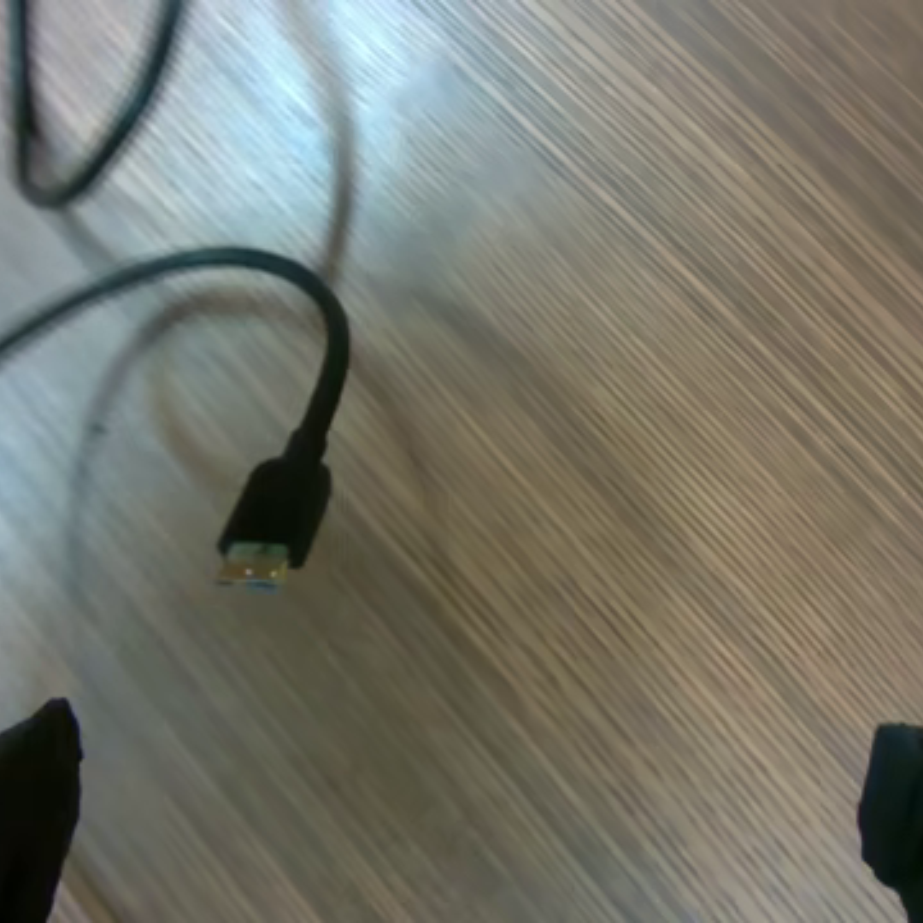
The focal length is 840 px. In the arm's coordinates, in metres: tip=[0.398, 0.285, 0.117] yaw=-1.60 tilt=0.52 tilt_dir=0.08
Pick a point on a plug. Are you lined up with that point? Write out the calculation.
Plug: at (267, 537)
Where the gripper would land: (513, 633)
Offset right in the image ≈ -0.068 m
Offset up in the image ≈ 0.024 m
Image right, in the arm's axes = (cos(yaw), sin(yaw)) = (cos(-1.60), sin(-1.60)) = (-0.029, -1.000)
Image up, in the arm's axes = (-sin(yaw), cos(yaw)) = (1.000, -0.029)
Move = offset right * image right + offset up * image up = -0.068 * (-0.029, -1.000) + 0.024 * (1.000, -0.029) = (0.026, 0.067) m
New position = tip + move = (0.398, 0.285) + (0.026, 0.067) = (0.424, 0.352) m
Length of the move = sqrt(0.026^2 + 0.067^2) = 0.072 m
Lined up (within 0.02 m)? 0.072 >= 0.02, so no
